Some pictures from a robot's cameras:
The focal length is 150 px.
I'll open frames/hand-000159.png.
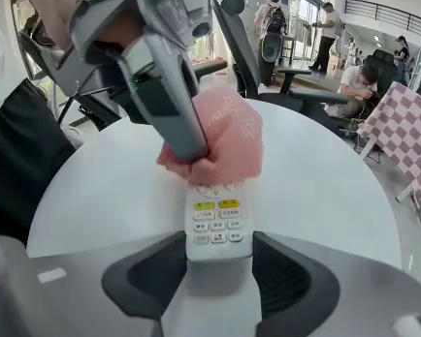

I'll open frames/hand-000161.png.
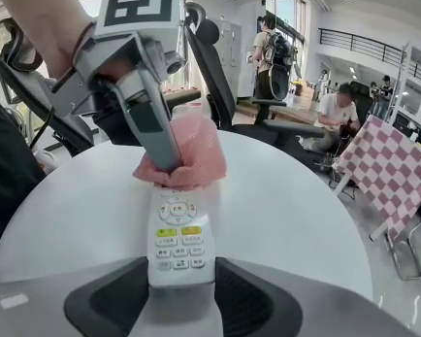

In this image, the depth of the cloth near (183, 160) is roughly 5.9 inches.
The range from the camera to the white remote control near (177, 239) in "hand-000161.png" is 3.8 inches.
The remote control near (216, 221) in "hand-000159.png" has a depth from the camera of 4.0 inches.
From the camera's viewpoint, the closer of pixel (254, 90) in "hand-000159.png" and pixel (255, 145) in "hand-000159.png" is pixel (255, 145) in "hand-000159.png".
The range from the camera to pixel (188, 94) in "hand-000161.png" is 18.2 inches.
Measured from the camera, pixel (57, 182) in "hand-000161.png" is 6.5 inches away.
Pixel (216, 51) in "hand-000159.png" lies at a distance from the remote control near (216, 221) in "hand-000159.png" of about 142.9 inches.
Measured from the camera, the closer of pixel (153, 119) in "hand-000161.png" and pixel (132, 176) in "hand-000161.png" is pixel (153, 119) in "hand-000161.png".
